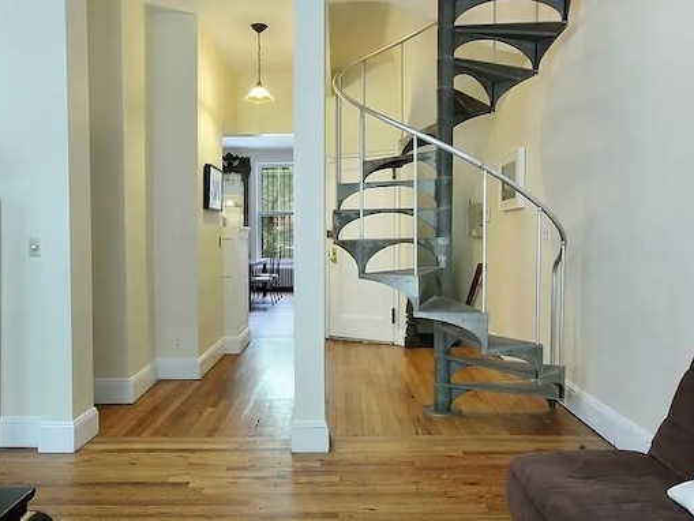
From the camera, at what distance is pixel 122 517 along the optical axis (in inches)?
87.9

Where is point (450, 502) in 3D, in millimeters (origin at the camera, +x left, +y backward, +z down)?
(-433, -2426, 1017)

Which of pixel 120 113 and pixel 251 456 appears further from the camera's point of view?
pixel 120 113

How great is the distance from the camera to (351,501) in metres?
2.42

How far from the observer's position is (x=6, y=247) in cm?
293

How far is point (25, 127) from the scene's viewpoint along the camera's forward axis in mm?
2922

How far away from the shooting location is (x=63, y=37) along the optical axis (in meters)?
2.91

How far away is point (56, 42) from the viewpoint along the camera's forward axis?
2.91 metres

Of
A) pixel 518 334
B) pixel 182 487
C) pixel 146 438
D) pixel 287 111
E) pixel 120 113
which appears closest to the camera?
pixel 182 487

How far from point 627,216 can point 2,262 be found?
3.30 meters

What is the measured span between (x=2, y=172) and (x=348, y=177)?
12.8 ft

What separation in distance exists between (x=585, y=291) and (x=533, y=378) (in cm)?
62

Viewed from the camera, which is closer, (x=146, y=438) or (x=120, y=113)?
(x=146, y=438)

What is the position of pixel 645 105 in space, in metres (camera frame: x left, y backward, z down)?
(-1.45, -2.88, -0.76)

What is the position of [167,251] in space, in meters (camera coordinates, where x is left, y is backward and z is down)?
(1.42, -4.42, -0.07)

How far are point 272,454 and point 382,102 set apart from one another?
4.25m

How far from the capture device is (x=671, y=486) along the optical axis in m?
1.84

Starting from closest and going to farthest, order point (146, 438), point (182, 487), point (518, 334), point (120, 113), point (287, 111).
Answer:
1. point (182, 487)
2. point (146, 438)
3. point (120, 113)
4. point (518, 334)
5. point (287, 111)

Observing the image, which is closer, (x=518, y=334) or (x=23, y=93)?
(x=23, y=93)

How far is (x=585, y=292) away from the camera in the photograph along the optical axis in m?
3.55

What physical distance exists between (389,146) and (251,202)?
6.04 m

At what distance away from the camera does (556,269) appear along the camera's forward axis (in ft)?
12.1

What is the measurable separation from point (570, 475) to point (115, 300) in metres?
3.02
